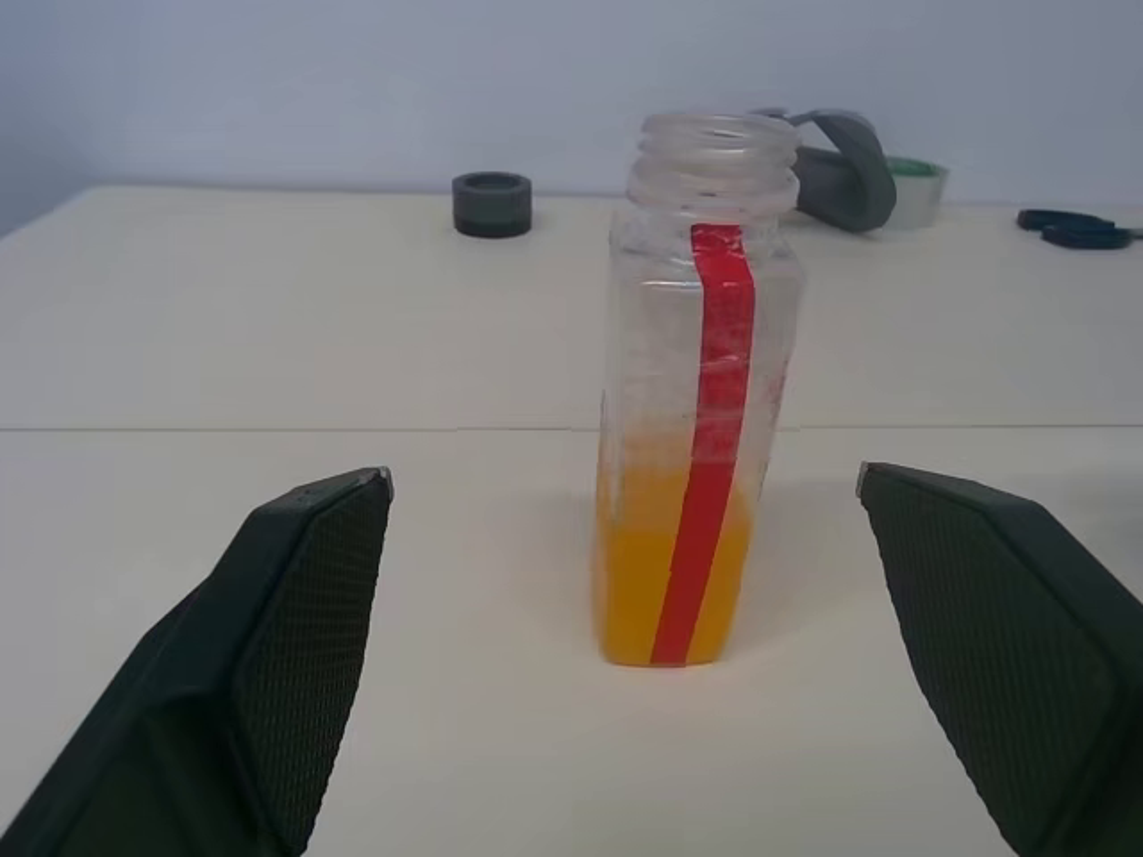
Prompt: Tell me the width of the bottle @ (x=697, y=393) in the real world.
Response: Around 4 cm.

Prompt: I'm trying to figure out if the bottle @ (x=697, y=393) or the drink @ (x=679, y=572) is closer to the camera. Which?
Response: The bottle.

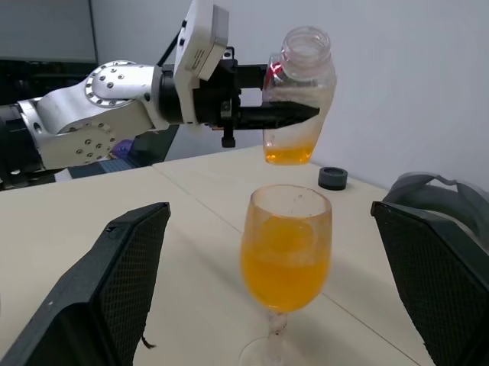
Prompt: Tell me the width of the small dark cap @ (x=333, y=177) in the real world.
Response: Around 6 cm.

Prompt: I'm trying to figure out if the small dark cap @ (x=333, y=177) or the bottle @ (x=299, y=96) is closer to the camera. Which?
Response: The bottle.

